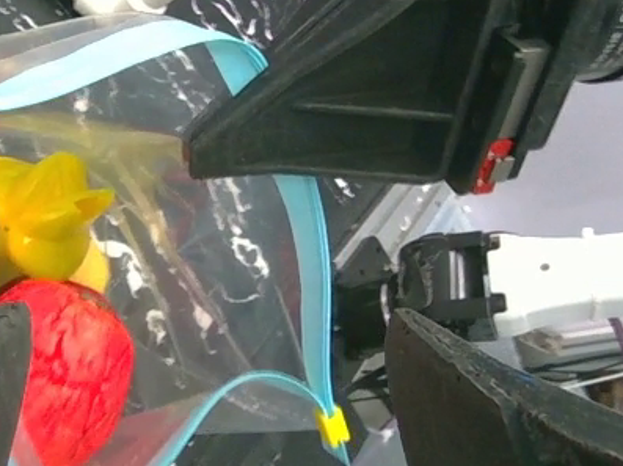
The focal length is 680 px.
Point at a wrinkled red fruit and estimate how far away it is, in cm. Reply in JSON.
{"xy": [82, 367], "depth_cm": 22.5}
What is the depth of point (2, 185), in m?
0.284
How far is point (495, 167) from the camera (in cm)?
20.2
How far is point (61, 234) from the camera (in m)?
0.270
